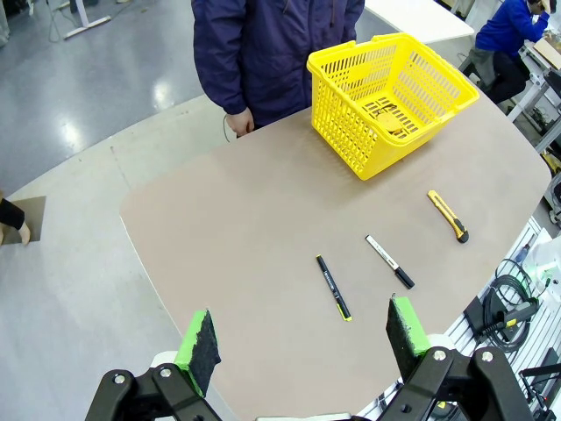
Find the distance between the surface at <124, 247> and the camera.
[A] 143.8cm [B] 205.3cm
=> A
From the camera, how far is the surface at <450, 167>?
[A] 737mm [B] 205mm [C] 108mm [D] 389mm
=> A
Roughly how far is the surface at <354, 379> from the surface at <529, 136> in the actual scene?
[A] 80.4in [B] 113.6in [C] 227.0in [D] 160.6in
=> B
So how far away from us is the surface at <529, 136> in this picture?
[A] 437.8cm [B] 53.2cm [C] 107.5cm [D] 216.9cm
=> D
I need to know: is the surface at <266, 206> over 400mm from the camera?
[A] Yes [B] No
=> A
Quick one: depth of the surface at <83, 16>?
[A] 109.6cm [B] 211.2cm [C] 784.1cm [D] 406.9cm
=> B
